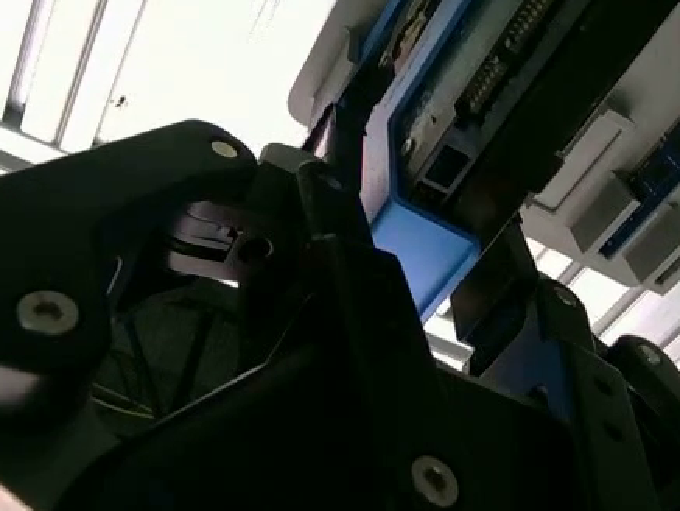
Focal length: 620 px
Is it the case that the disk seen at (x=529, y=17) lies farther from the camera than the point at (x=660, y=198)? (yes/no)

no

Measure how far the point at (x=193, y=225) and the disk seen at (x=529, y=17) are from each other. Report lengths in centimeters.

6.7 cm

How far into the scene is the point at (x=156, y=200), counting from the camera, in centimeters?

9.2 cm

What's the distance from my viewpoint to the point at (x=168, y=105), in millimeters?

278 mm

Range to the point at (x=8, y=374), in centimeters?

6.2 cm

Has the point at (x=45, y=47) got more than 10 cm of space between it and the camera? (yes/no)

yes

